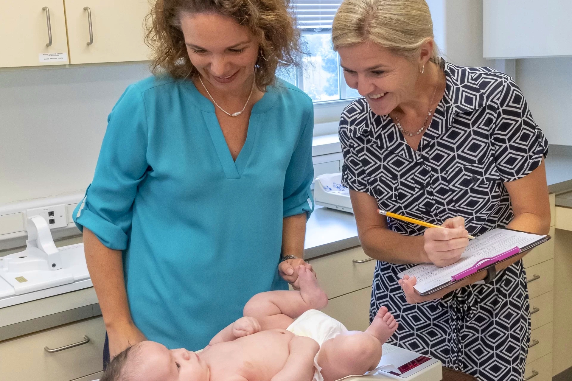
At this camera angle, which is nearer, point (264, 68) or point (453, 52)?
point (264, 68)

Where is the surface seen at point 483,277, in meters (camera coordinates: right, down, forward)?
(0.43, 0.19, 1.24)

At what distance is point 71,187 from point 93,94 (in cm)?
38

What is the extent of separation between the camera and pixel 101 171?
121 centimetres

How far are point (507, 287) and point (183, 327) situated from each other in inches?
31.4

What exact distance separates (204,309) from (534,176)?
32.0 inches

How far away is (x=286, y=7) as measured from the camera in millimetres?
1268

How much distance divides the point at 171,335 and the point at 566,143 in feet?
8.45

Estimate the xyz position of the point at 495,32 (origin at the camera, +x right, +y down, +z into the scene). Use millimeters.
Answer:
(1068, -805, 2879)

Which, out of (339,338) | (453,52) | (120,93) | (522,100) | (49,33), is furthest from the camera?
(453,52)

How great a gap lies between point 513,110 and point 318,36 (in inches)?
78.3

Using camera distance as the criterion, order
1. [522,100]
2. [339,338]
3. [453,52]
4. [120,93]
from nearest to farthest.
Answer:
1. [339,338]
2. [522,100]
3. [120,93]
4. [453,52]

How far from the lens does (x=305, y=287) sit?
1.33 m

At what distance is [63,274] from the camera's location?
1750 millimetres

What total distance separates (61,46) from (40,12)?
0.37ft

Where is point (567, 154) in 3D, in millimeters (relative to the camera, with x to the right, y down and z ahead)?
(1561, -199, 3141)

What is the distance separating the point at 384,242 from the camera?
1398mm

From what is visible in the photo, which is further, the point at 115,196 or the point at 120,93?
the point at 120,93

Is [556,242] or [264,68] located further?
[556,242]

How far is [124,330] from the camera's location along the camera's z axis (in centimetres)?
125

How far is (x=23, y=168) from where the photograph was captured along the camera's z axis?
6.96ft

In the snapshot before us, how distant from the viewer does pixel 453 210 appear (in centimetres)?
135

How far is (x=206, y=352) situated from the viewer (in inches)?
46.3
